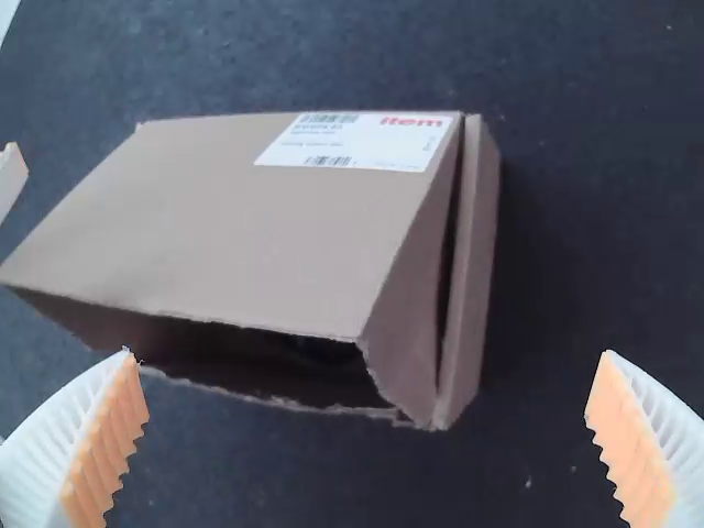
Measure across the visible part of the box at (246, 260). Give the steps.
Physical size ≈ 13.4 cm
Edges: (231, 393), (264, 115)
Size in pixels = √((264 - 231)² + (393 - 115)²) = 280 px
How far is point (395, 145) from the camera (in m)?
0.228
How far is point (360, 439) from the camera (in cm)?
34.4
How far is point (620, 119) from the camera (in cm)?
29.7
